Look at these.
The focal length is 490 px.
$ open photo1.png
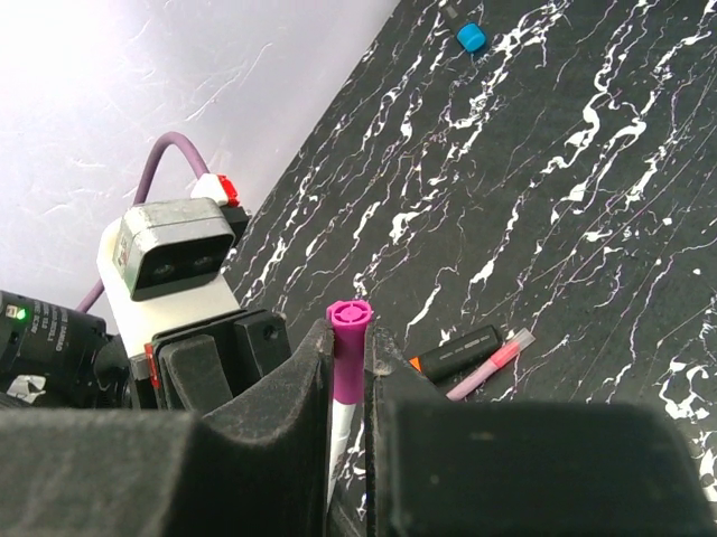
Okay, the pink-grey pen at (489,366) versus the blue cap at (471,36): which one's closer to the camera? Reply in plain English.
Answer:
The pink-grey pen is closer to the camera.
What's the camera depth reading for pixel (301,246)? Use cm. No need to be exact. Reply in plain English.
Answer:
62 cm or so.
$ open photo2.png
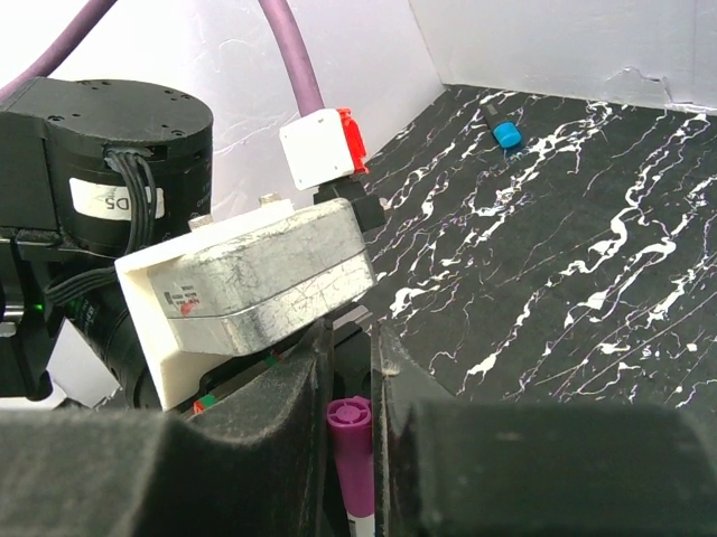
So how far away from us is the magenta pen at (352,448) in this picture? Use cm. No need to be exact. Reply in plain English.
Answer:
Estimated at 12 cm.
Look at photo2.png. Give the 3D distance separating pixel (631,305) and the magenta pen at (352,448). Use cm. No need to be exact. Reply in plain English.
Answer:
Approximately 35 cm.
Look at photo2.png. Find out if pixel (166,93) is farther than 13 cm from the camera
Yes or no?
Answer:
yes
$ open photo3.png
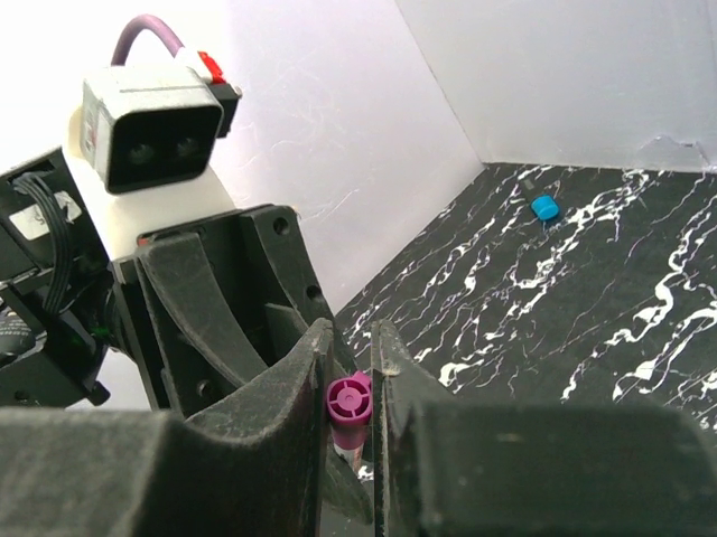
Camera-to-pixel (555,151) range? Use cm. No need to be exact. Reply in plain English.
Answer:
Roughly 68 cm.
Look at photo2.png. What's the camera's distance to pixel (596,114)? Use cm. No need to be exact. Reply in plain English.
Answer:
Roughly 56 cm from the viewpoint.
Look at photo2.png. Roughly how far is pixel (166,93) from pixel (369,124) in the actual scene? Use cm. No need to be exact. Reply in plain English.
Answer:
approx 60 cm
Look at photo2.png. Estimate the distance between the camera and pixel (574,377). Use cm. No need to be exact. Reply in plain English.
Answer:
Estimated at 37 cm.
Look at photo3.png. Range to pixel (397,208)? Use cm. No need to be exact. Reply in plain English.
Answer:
78 cm or so.
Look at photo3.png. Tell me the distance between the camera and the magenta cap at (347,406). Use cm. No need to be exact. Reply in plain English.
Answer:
I'd estimate 12 cm.
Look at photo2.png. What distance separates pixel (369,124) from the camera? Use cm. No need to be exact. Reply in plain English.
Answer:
Somewhere near 75 cm.
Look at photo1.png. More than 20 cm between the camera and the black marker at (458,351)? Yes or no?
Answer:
yes
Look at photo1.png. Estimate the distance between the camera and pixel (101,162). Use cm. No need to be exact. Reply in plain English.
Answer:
About 61 cm.
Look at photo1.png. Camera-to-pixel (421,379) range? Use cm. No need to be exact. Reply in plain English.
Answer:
Estimated at 10 cm.
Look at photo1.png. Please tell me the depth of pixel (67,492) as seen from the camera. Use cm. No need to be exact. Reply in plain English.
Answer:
3 cm, roughly.
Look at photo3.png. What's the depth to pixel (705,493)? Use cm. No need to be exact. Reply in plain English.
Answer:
Approximately 3 cm.
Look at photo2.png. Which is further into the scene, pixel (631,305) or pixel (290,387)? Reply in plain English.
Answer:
Pixel (631,305) is more distant.
